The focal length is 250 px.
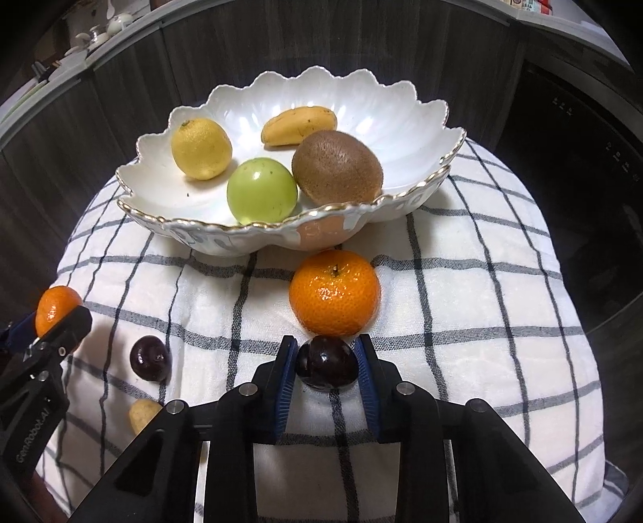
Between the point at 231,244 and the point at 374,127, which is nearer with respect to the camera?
the point at 231,244

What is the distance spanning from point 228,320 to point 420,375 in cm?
11.7

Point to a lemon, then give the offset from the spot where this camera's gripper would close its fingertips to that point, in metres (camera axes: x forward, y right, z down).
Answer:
[201, 148], offset (0.038, -0.104, -0.143)

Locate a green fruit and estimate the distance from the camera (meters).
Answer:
(261,190), 0.143 meters

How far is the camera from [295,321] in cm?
14.3

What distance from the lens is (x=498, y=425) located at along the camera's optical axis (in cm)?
5.1

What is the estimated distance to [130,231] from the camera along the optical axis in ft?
0.628

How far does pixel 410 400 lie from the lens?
6.8 centimetres

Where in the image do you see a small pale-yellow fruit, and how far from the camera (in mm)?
(141, 415), 89 mm

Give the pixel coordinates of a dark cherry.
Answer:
[326,363]

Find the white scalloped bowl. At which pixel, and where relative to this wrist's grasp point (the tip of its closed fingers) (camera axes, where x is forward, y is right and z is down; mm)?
(377, 101), offset (92, 57, -231)

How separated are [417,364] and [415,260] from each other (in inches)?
2.78

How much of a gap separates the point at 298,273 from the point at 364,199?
0.216 feet

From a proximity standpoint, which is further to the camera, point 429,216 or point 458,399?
point 429,216

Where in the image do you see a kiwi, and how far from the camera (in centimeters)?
(337, 168), 14.1 centimeters

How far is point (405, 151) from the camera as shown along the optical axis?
0.635 ft

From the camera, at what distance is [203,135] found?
16.3 cm

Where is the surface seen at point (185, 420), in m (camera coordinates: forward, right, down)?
(0.058, -0.043, 0.044)

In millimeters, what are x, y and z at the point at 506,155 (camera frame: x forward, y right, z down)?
(524, 534, -358)

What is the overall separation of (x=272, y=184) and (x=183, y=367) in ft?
0.414

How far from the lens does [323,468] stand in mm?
98

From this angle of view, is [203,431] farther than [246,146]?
No

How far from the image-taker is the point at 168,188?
183 mm
